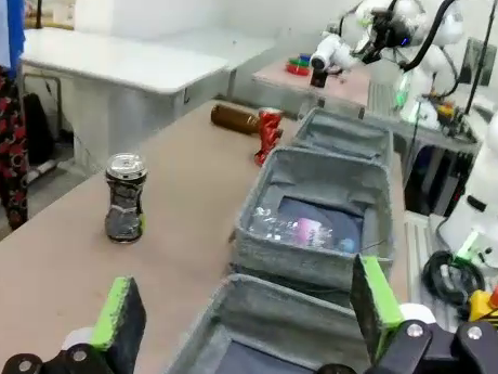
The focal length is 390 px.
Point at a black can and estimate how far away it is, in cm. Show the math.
Location: (126, 196)
Edge pixels: (126, 153), (126, 242)
Size in pixels = 242 − 153 = 89 px
Physical size ≈ 13.2 cm
Depth = focal length × physical size / size in pixels = 390 × 13.2 / 89 = 57.8 cm
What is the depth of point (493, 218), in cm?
79.1
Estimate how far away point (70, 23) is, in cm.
204.4
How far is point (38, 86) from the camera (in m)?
2.338
